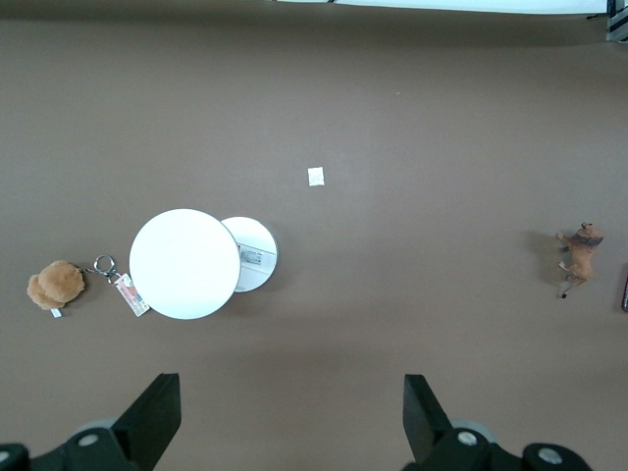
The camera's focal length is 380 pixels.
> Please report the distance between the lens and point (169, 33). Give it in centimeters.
60.7 cm
